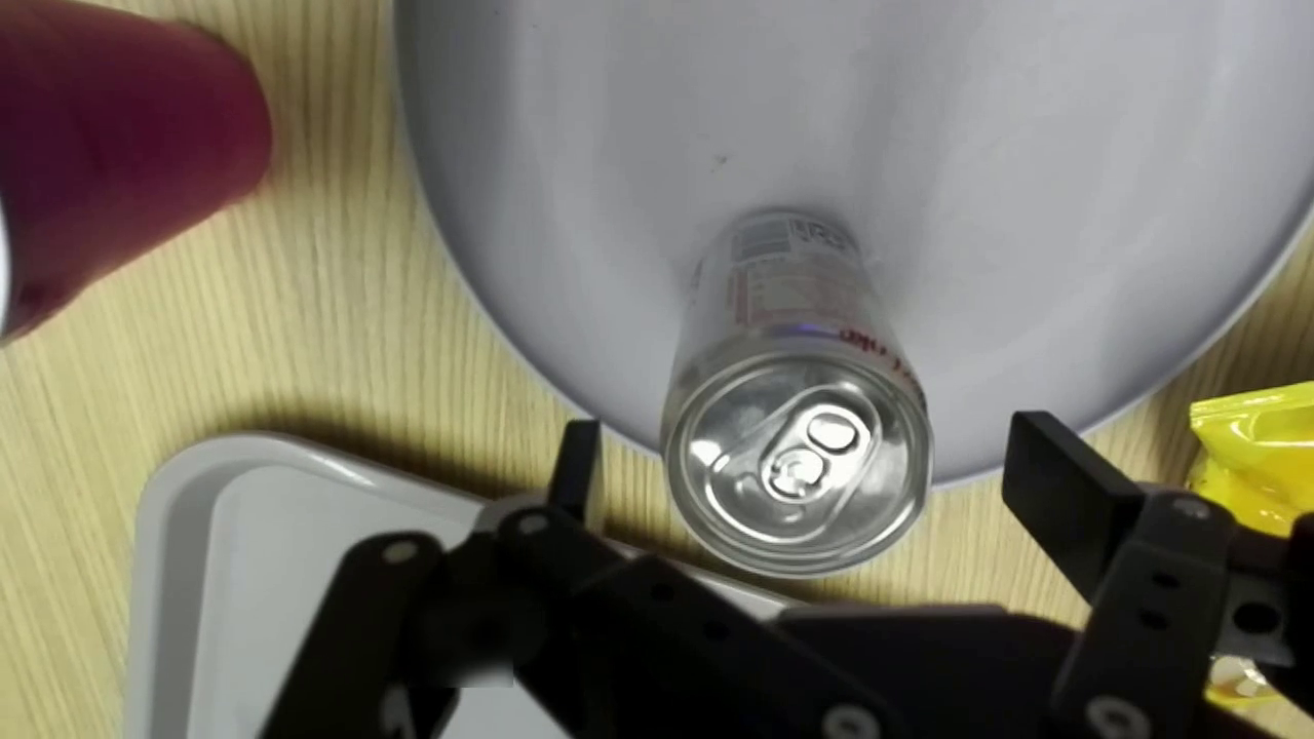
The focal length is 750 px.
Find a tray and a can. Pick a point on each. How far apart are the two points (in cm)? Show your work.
Tray: at (261, 560), depth: about 29.4 cm
Can: at (796, 412), depth: about 14.6 cm
Difference across the image: about 19.4 cm
Depth difference = 29.4 - 14.6 = 14.8 cm
Total distance = sqrt(difference across the image^2 + depth difference^2) = sqrt(19.4^2 + 14.8^2) = 24.4 cm
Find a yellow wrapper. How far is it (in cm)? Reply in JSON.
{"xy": [1259, 445], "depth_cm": 21.8}
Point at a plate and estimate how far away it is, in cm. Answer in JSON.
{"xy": [616, 153], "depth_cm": 22.9}
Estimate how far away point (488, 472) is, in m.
0.280
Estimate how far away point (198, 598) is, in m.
0.300
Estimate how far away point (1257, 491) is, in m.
0.227
